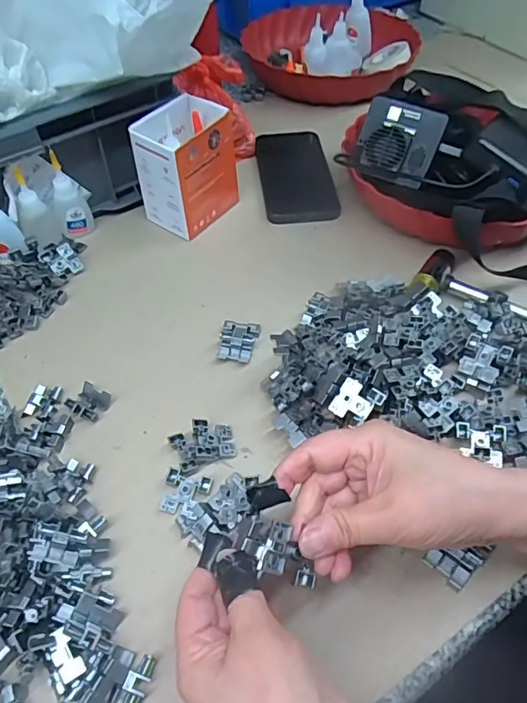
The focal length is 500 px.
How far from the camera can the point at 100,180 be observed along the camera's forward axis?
1.745 ft

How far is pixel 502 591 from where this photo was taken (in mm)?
306

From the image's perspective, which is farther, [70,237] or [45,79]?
[70,237]

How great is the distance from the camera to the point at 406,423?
368mm

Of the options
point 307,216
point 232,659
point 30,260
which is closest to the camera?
point 232,659

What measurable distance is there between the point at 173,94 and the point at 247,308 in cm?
24.2

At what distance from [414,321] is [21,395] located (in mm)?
330

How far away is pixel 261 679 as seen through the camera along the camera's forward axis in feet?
0.670

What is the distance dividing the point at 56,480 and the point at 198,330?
17.9cm

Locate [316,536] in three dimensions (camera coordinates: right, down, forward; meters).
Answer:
(0.028, 0.098, 0.259)

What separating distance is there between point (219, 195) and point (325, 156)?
0.544ft

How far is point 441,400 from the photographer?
376 millimetres

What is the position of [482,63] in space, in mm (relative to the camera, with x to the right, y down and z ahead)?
(336, -439, 800)

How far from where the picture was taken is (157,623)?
0.296 meters

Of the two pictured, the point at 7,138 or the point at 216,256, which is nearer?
the point at 7,138

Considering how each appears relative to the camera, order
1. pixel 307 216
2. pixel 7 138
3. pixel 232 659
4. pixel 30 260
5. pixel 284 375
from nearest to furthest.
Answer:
pixel 232 659 → pixel 284 375 → pixel 7 138 → pixel 30 260 → pixel 307 216

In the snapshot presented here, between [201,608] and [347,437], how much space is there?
0.119m

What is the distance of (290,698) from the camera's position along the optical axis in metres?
0.198

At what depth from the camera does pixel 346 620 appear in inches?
11.61

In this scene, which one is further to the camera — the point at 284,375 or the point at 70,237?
the point at 70,237

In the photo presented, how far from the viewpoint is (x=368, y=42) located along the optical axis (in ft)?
2.646

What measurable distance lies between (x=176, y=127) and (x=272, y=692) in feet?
1.684

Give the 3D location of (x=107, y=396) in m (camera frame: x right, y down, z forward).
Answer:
(-0.125, 0.037, 0.395)
